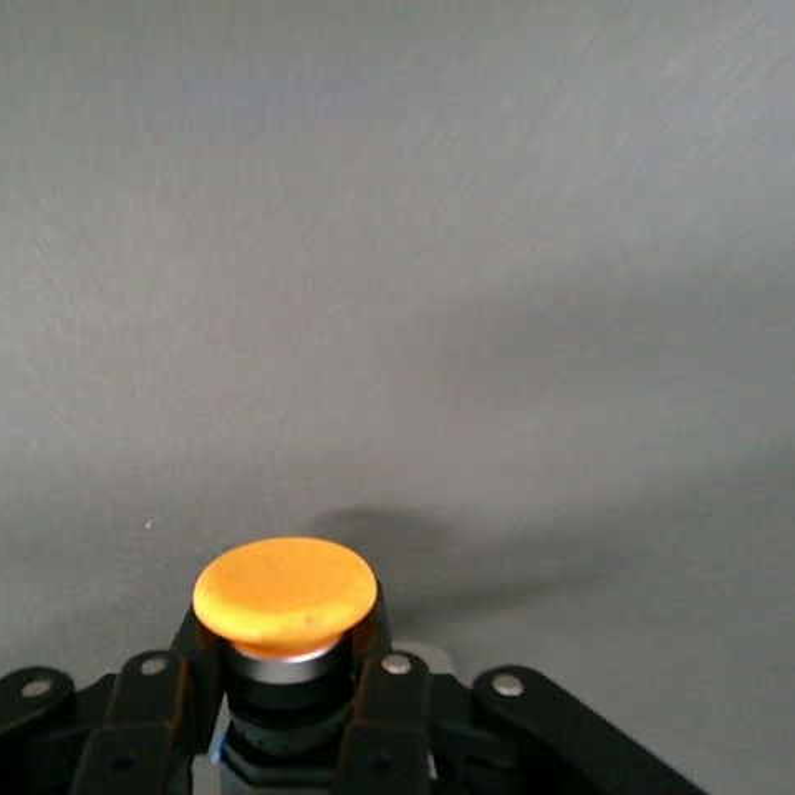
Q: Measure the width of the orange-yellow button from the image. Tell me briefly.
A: The real width of the orange-yellow button is roughly 38 millimetres.
